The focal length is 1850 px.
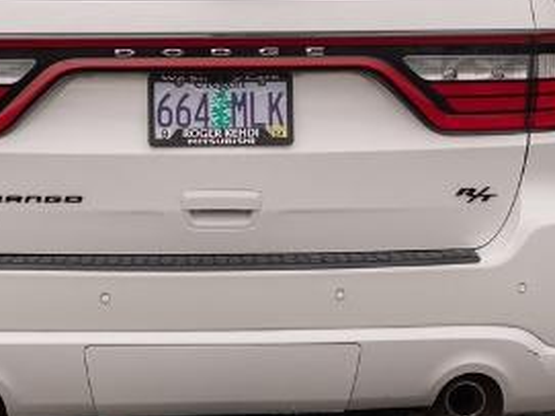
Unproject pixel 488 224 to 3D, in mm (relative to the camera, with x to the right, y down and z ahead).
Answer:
(499, 38, 4380)

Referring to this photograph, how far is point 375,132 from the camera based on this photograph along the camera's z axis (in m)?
4.32

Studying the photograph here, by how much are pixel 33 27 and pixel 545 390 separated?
1.49 meters

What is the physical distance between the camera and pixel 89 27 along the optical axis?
4.25 metres

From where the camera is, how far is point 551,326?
14.4 ft

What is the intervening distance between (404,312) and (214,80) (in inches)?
27.4

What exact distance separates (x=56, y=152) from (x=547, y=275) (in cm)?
119

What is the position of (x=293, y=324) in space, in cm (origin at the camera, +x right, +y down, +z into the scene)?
(4, 27, 424)

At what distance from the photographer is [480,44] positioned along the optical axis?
14.3 feet

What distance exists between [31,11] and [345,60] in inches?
29.1

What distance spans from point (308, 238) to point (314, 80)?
37cm

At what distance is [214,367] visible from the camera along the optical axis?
13.8 ft

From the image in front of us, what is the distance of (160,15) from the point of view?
14.0 ft

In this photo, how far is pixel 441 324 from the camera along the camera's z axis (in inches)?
169

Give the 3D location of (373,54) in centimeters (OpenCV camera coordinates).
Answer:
(22, -36, 431)

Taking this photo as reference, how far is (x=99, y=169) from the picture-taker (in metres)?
4.25

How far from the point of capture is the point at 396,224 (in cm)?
432

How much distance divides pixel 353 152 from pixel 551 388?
2.47 feet
